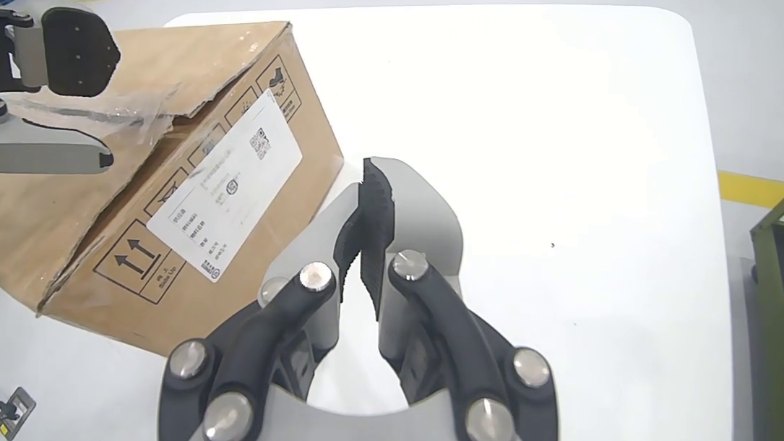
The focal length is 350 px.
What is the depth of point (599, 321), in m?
0.236
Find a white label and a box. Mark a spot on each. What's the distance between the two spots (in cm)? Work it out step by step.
White label: at (224, 178), depth ≈ 23.5 cm
Box: at (61, 222), depth ≈ 18.2 cm
Difference in the image plane ≈ 7.3 cm
Depth difference = 23.5 - 18.2 = 5.3 cm
Total distance = √(difference in the image plane² + depth difference²) = √(7.3² + 5.3²) = 9.0 cm
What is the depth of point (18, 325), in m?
1.113
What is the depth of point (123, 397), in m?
0.888
